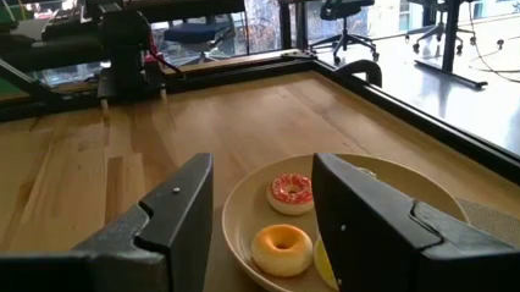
Measured side to side, is the orange donut at (282,247) larger than 9.5 centimeters?
a. Yes
b. No
-> b.
In this picture, how far from the camera is the orange donut at (282,247)?
a. 31 centimeters
b. 16 centimeters
-> a.
